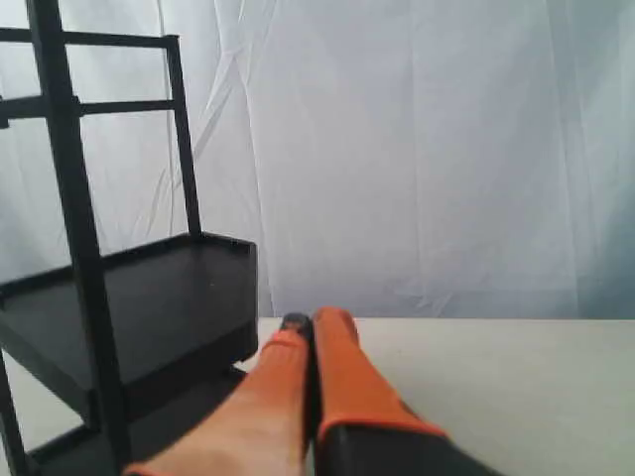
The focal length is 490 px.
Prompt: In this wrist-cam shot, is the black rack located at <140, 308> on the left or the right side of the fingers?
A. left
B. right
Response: A. left

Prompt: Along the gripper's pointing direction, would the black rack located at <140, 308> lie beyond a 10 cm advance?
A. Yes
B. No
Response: A. Yes

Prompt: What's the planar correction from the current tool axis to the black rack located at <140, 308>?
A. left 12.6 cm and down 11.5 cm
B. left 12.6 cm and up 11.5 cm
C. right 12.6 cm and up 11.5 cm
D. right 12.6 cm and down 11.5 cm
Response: A. left 12.6 cm and down 11.5 cm

